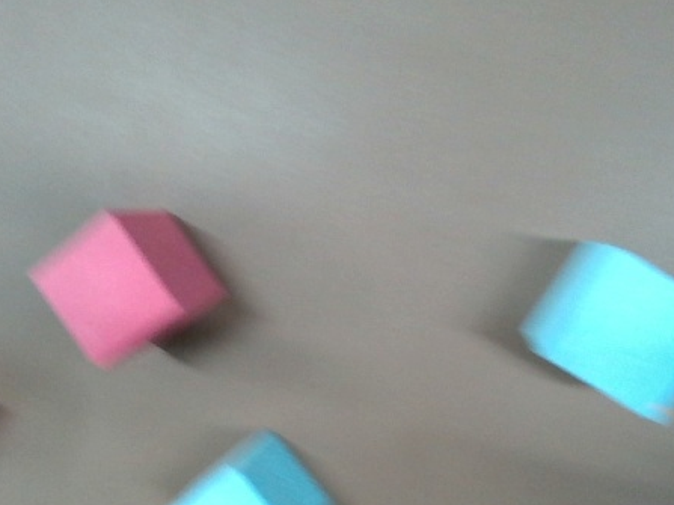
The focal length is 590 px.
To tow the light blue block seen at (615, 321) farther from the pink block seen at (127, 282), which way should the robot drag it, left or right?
right
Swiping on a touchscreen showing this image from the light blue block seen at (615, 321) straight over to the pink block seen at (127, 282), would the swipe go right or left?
left
